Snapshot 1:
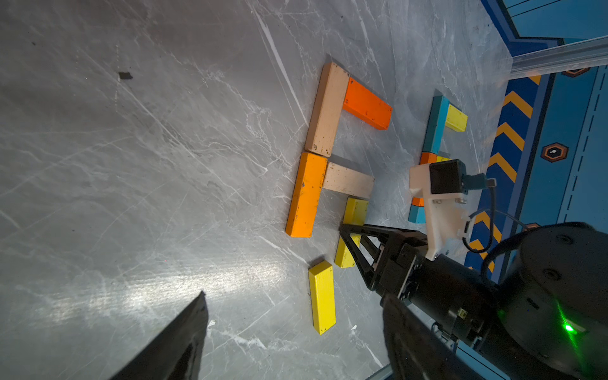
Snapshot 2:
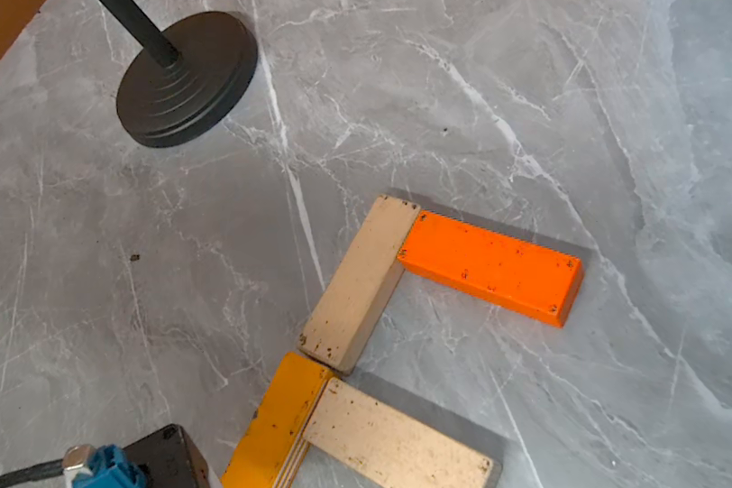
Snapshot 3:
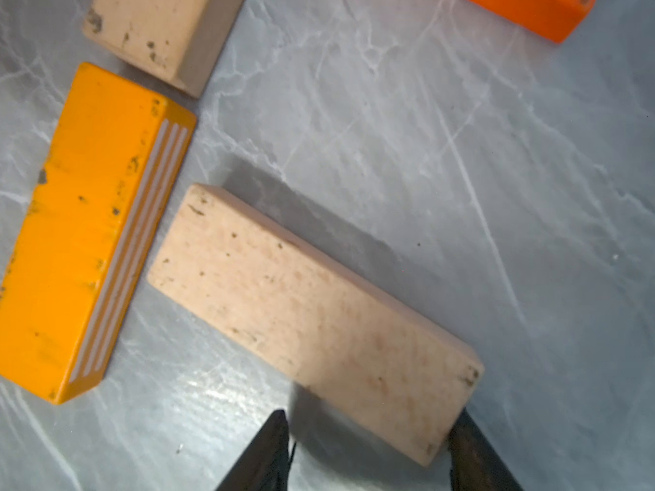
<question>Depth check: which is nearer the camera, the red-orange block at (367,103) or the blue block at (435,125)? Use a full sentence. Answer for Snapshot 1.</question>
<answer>The nearer to the camera, of the red-orange block at (367,103) and the blue block at (435,125), is the red-orange block.</answer>
